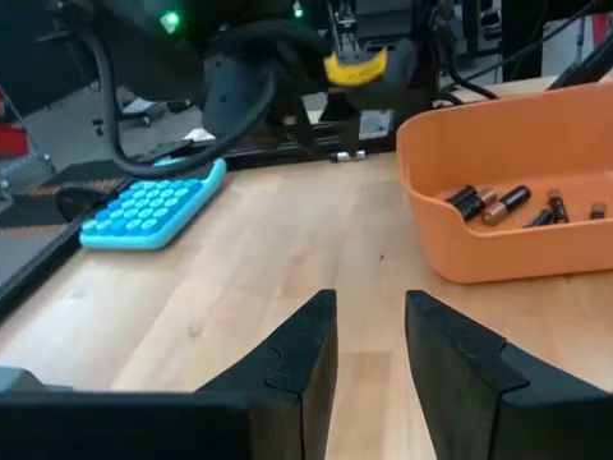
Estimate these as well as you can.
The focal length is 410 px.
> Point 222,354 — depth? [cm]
28.6 centimeters or so.
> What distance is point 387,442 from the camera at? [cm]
It's roughly 20.5 centimeters from the lens.
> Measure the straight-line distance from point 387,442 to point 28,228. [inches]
roughly 125.0 inches
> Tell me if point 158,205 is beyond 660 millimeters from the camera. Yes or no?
no
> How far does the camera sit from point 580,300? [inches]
Approximately 9.4 inches.
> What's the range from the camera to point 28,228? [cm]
280.4 centimeters from the camera.
